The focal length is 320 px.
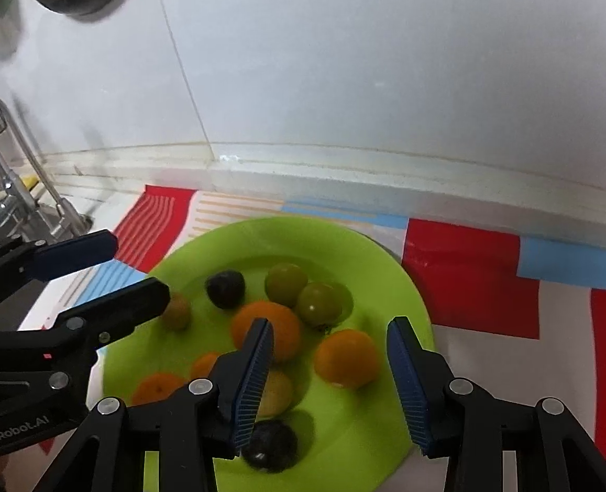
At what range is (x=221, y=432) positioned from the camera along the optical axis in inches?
2.63

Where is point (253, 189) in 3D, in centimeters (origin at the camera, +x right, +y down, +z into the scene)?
(-4.4, -5.0, 28.2)

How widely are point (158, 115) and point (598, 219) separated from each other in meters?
0.40

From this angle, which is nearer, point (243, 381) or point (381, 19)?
point (243, 381)

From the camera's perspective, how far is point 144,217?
0.31 m

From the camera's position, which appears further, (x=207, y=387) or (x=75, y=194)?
(x=75, y=194)

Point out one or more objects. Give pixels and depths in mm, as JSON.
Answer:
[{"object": "lime-green plate", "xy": [362, 470], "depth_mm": 125}, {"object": "white tiled wall", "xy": [430, 62], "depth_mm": 158}]

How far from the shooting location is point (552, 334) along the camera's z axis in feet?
0.52

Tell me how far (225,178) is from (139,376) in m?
0.19

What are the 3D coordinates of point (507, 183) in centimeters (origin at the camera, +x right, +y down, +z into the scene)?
(14.1, -4.3, 18.9)

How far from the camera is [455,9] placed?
127 millimetres

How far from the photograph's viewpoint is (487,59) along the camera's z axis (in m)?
0.14

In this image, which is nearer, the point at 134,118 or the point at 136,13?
the point at 136,13

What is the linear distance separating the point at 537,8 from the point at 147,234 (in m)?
0.36

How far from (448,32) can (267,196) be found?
0.20 m

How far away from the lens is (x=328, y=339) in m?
0.16

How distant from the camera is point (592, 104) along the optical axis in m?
0.12

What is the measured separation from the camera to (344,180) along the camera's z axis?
9.34 inches
